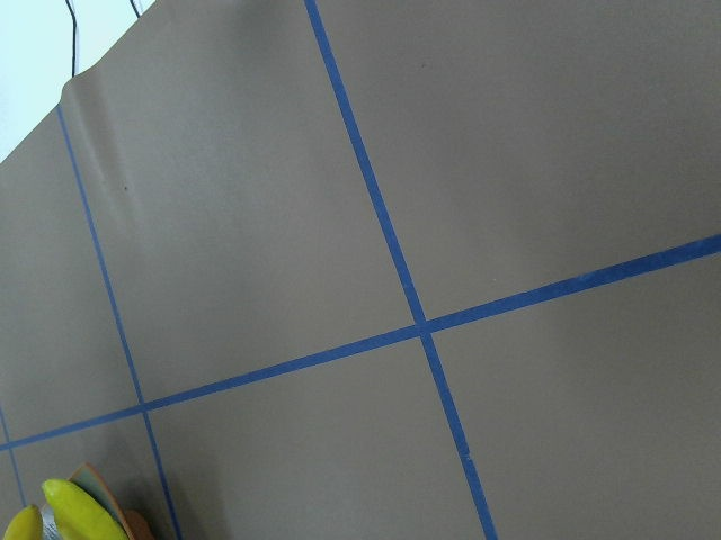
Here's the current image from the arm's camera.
In this photo, of the spot at (658,190) and the spot at (446,261), the more distant one is the spot at (446,261).
Looking through the camera, the spot at (596,339) is about 34 cm away.
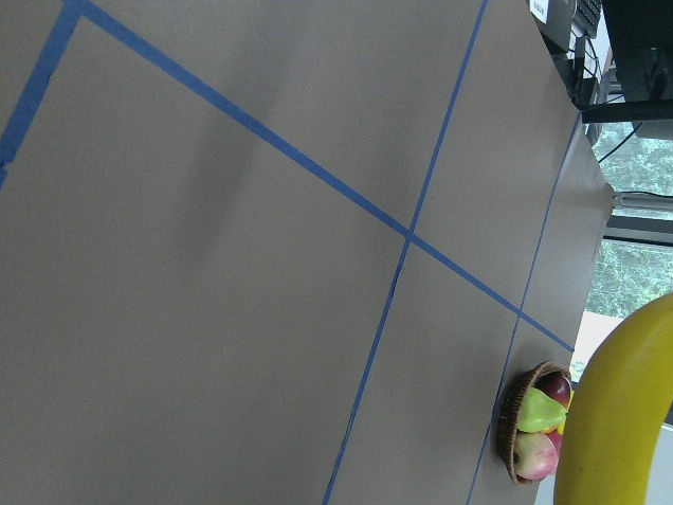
In this photo, of the spot at (105,264) and the spot at (272,74), the more distant one is the spot at (272,74).
Looking through the camera, the spot at (272,318) is about 43 cm away.
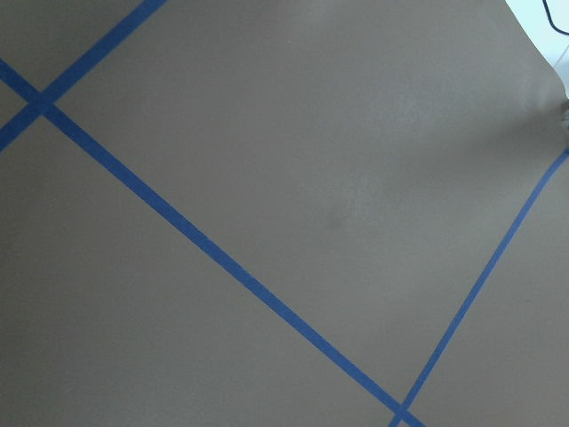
In this photo, of the spot at (301,270) and the spot at (536,190), the more distant one is the spot at (536,190).
Looking through the camera, the spot at (546,60) is about 46 cm away.
